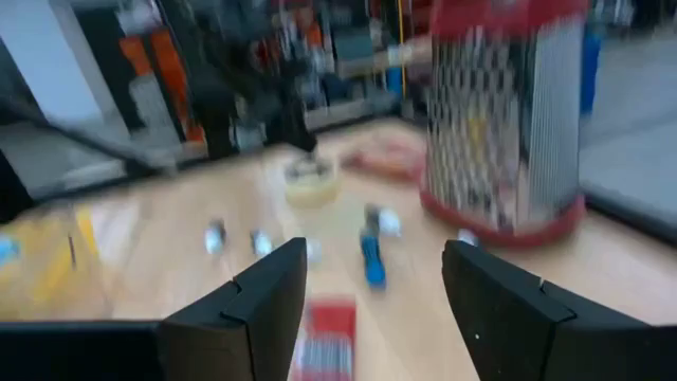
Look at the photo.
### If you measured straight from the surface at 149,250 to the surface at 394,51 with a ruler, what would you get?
Approx. 2.248 m

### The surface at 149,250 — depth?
Approx. 0.429 m

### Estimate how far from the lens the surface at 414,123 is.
Approx. 0.680 m

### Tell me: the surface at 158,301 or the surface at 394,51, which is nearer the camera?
The surface at 158,301

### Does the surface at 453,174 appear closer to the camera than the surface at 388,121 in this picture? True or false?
True

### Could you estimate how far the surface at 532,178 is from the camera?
Approx. 0.289 m

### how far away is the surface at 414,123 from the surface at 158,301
Approx. 0.534 m

